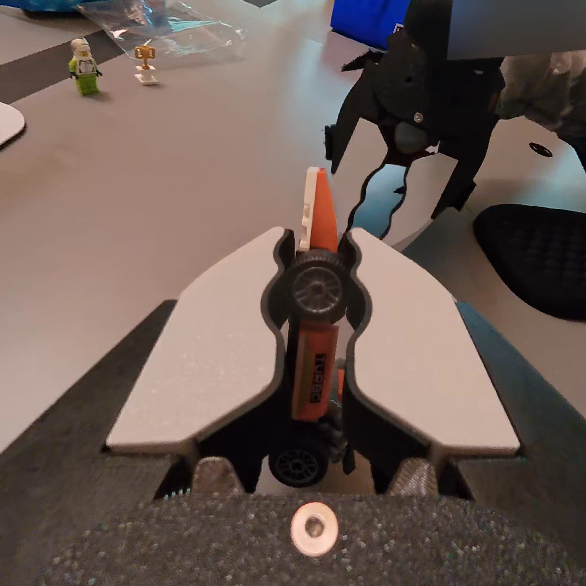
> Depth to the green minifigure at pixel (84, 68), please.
327 millimeters
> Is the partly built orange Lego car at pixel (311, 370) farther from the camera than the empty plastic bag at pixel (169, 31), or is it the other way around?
the empty plastic bag
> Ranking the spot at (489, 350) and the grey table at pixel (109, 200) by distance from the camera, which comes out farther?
the grey table at pixel (109, 200)
